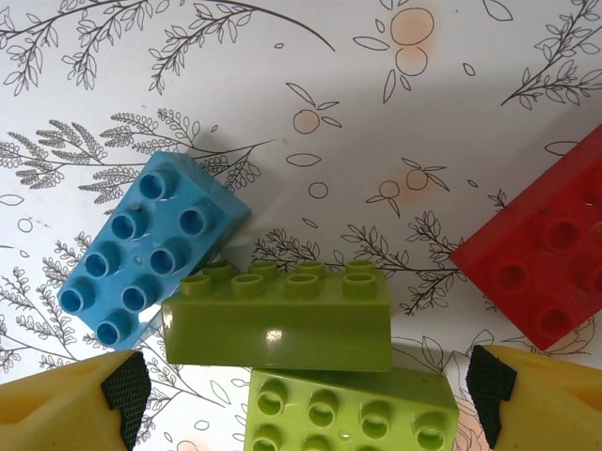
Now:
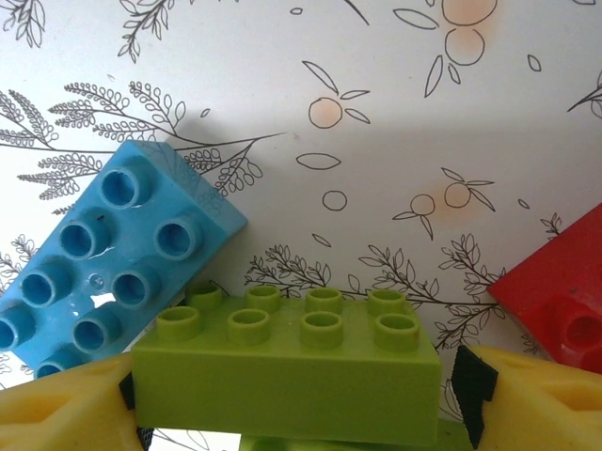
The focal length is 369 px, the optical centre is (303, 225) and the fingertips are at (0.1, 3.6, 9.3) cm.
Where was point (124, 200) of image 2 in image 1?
[155, 195]
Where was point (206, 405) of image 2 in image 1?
[218, 343]
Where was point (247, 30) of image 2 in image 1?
[243, 63]
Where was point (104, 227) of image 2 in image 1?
[142, 217]
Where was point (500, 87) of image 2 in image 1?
[444, 90]
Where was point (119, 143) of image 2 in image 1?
[151, 155]
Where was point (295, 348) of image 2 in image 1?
[282, 299]
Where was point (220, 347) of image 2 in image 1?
[226, 298]
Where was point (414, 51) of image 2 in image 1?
[372, 68]
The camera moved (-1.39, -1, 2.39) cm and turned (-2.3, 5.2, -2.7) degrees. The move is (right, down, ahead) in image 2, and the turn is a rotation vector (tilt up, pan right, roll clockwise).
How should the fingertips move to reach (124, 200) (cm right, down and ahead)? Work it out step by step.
In image 1: (155, 195)
Lens distortion: small
Without the rotation = (155, 195) rotated by (2.3, -5.2, 2.7) degrees = (116, 170)
Shift in y = 170 − 200 = -30 px
Pixels from centre = 170 − 225 = -55 px
Depth = (focal length × move down − pixels from centre × move ahead) ÷ shift = (369 × (-1) − (-55) × 2.39) ÷ (-30) = (-369 − (-131.45)) ÷ (-30) = -237.55 ÷ (-30) = 7.9 cm
Right of the camera = (x − centre x) × depth ÷ focal length = (124 − 303) × 7.9 ÷ 369 = -3.8 cm
Down from the camera = (y − centre y) × depth ÷ focal length = (200 − 225) × 7.9 ÷ 369 = -0.5 cm
Offset = (right, down, depth) − fingertips = (-3.8, -0.5, 7.9) − (0.1, 3.6, 9.3) = (-3.9, -4.1, -1.4) cm
Would the fingertips close on that exact spot? no
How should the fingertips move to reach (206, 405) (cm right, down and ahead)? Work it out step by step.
In image 1: (218, 343)
Lens distortion: small
Without the rotation = (218, 343) rotated by (2.3, -5.2, 2.7) degrees = (178, 325)
Shift in y = 325 − 405 = -80 px
Pixels from centre = 325 − 225 = 100 px
Depth = (focal length × move down − pixels from centre × move ahead) ÷ shift = (369 × (-1) − 100 × 2.39) ÷ (-80) = (-369 − 239) ÷ (-80) = -608 ÷ (-80) = 7.6 cm
Right of the camera = (x − centre x) × depth ÷ focal length = (206 − 303) × 7.6 ÷ 369 = -2.0 cm
Down from the camera = (y − centre y) × depth ÷ focal length = (405 − 225) × 7.6 ÷ 369 = 3.7 cm
Offset = (right, down, depth) − fingertips = (-2.0, 3.7, 7.6) − (0.1, 3.6, 9.3) = (-2.1, 0.1, -1.7) cm
Would the fingertips close on that exact spot? maybe
